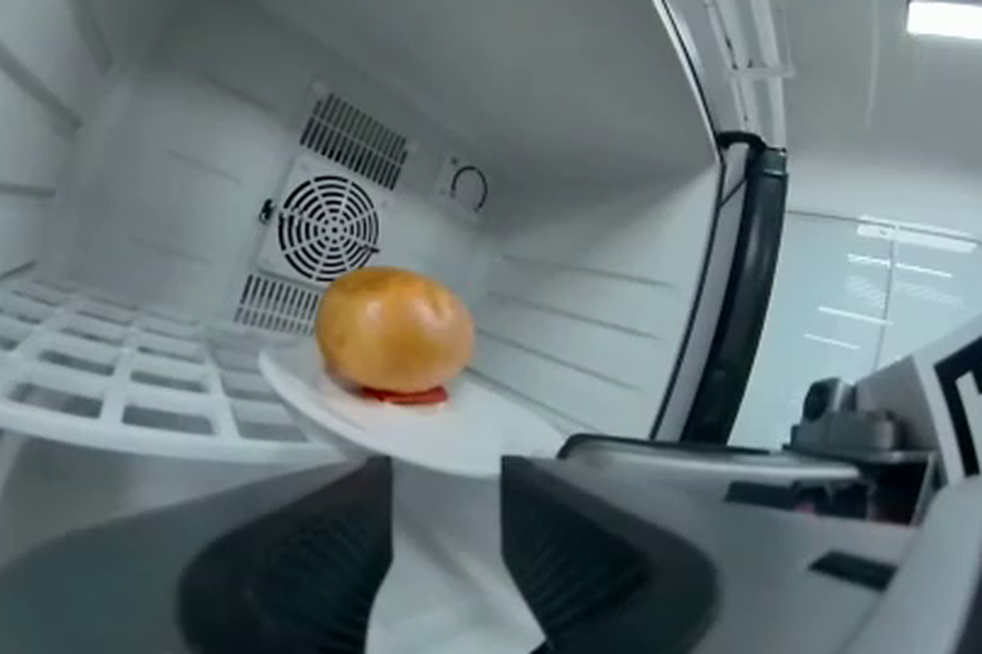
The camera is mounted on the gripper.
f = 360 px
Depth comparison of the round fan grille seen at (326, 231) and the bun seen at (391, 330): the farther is the round fan grille.
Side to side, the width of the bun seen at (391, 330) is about 6.3 centimetres.
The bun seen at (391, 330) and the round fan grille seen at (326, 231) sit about 15.9 centimetres from each other.
